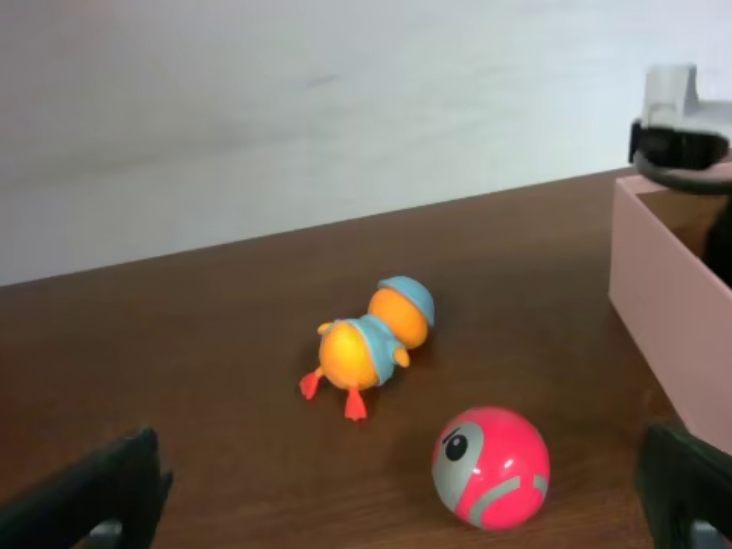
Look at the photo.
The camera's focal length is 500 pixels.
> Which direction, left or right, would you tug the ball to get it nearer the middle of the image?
Left
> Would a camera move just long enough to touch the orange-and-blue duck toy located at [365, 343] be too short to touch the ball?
No
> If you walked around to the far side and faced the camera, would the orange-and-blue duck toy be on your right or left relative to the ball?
Right
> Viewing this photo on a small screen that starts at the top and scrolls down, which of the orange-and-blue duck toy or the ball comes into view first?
The orange-and-blue duck toy
